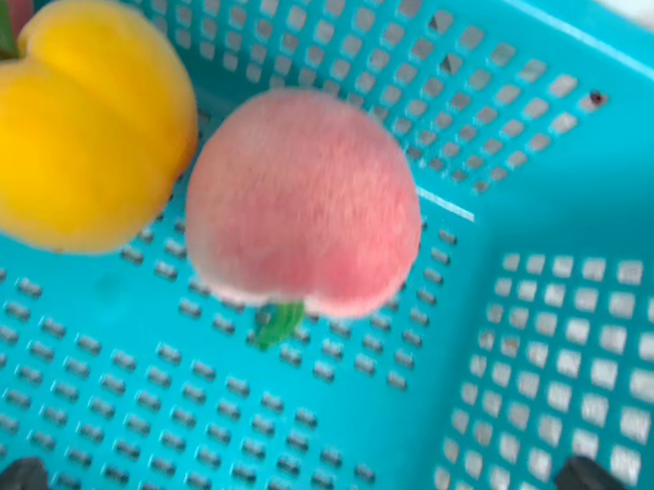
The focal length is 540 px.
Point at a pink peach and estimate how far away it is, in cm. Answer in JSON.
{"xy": [299, 197], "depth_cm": 15.7}
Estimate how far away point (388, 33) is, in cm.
18.8
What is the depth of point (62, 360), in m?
0.209
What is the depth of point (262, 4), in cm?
18.8
